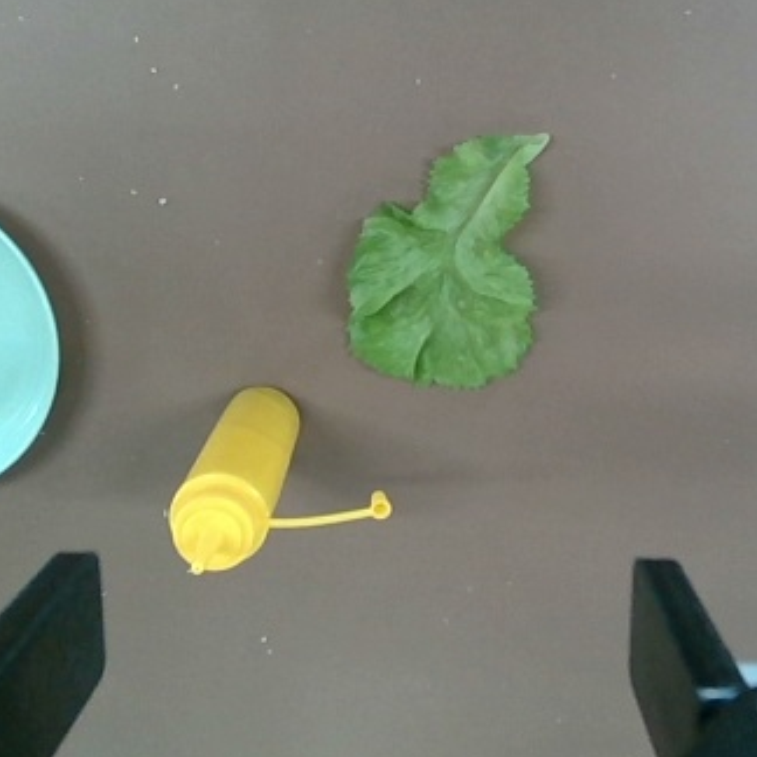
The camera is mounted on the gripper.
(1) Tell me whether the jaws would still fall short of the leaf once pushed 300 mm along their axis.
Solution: Yep.
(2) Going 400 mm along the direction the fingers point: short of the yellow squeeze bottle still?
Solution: Nope.
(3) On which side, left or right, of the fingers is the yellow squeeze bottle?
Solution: left
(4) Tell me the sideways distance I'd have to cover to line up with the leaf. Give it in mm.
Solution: 18 to the right
